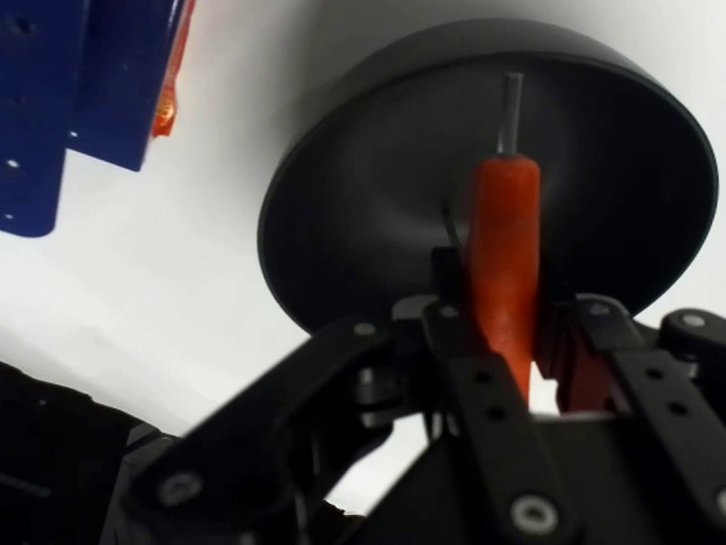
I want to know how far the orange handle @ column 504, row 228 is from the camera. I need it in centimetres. Approximately 14.0 centimetres.
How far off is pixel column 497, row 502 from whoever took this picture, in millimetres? It's about 69 millimetres away.
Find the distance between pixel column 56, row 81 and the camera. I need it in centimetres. Around 18.7 centimetres.
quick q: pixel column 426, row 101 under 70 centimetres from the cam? Yes.
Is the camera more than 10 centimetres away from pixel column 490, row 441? No.
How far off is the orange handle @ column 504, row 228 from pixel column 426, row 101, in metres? It comes to 0.158 metres.
